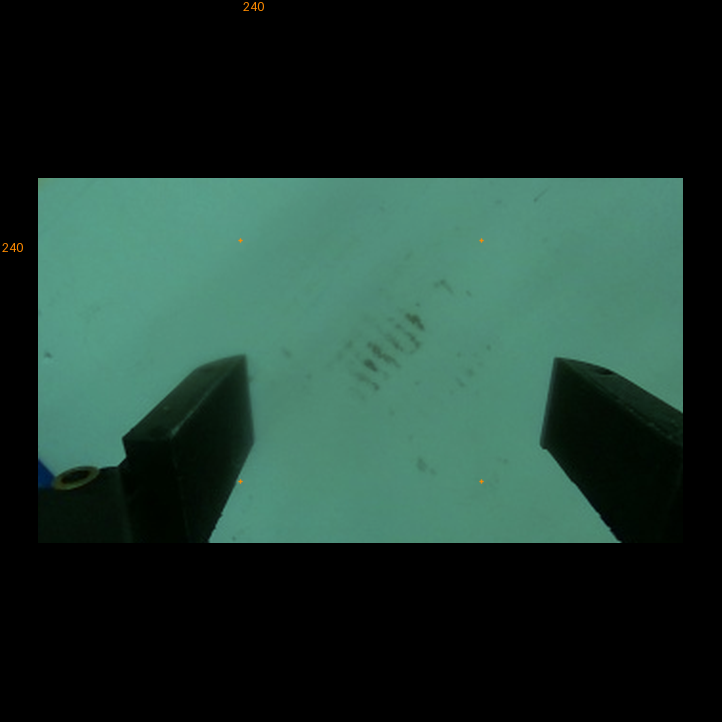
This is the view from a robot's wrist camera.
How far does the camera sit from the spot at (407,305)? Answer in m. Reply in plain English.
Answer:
Around 0.30 metres.
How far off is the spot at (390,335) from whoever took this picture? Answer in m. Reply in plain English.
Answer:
Maybe 0.30 metres.
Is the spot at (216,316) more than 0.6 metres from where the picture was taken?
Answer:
nope
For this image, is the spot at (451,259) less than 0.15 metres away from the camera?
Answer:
nope
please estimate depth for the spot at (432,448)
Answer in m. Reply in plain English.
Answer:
0.30 metres.
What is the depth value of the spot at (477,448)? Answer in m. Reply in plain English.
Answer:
I'd estimate 0.30 metres.
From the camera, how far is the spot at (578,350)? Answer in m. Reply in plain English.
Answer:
Close to 0.30 metres.
